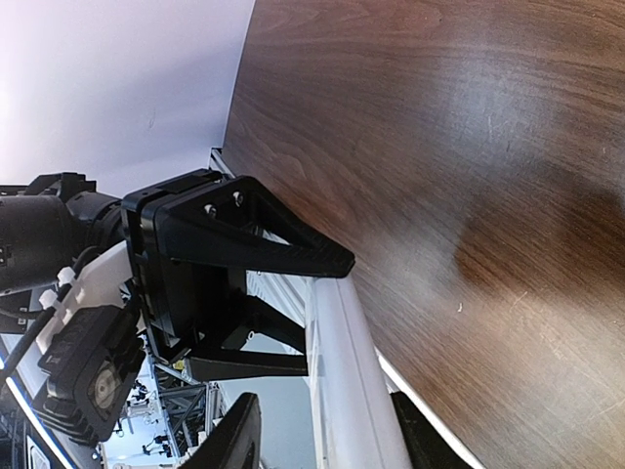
| measured depth of pixel (195, 193) (millimetres) | 139 |
| estimated depth of pixel (113, 335) (millimetres) | 105 |
| pixel (198, 323) camera distance (millimetres) | 166 |
